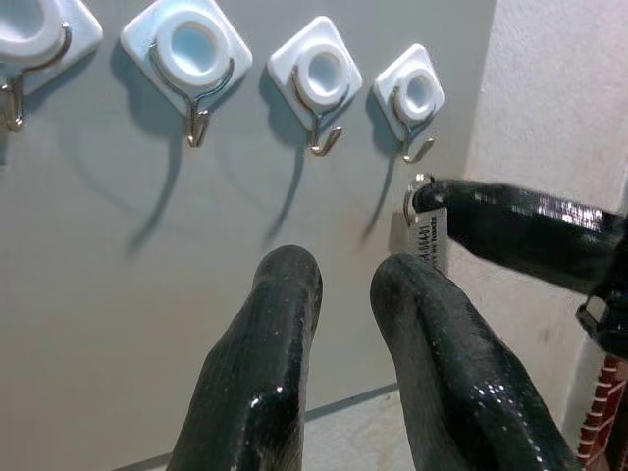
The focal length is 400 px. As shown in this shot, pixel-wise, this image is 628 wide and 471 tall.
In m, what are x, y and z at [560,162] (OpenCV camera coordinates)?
(0.220, -0.068, 0.360)

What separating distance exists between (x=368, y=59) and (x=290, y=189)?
0.082 meters

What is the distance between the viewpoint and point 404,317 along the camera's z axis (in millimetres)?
81

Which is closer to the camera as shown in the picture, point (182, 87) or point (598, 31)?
point (182, 87)

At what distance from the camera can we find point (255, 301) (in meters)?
0.073

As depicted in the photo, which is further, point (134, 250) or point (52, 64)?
point (134, 250)

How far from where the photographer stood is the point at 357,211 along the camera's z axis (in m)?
0.240

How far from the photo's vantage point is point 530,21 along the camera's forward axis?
28.7cm

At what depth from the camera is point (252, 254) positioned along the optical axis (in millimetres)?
211

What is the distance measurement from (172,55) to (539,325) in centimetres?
41.3

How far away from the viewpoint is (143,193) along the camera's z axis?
17.5cm

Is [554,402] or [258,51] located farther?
[554,402]

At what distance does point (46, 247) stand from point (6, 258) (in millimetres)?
14

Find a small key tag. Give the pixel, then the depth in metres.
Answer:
[428, 241], 0.164 metres

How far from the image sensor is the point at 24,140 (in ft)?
0.489

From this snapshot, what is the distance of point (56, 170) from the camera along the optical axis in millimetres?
157

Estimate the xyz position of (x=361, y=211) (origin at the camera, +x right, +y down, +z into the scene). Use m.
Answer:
(0.026, -0.015, 0.241)

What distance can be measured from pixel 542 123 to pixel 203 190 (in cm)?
28.6
